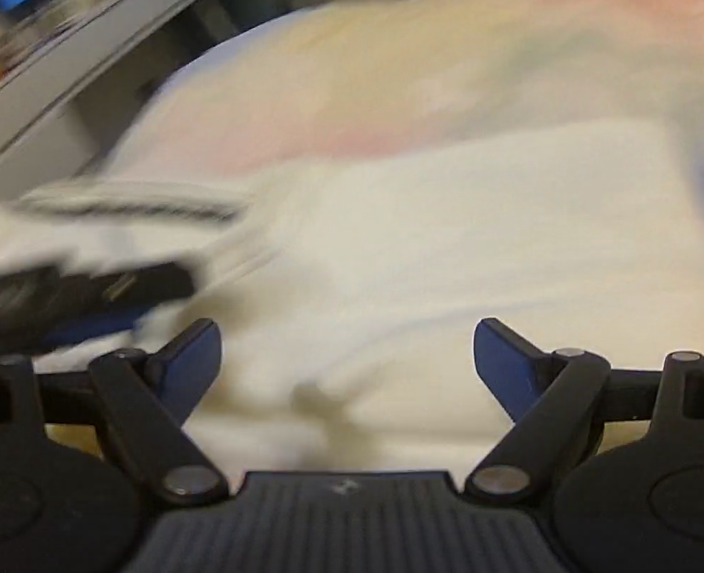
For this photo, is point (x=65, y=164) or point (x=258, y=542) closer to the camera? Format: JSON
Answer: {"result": "point (x=258, y=542)"}
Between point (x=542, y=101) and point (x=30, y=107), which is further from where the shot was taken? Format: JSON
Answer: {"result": "point (x=30, y=107)"}
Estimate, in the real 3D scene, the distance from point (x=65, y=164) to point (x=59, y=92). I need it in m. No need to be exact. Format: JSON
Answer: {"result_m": 0.20}
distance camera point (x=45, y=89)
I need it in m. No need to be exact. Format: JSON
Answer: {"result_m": 1.16}
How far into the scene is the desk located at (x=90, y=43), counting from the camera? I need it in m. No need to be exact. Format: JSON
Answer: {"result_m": 1.26}
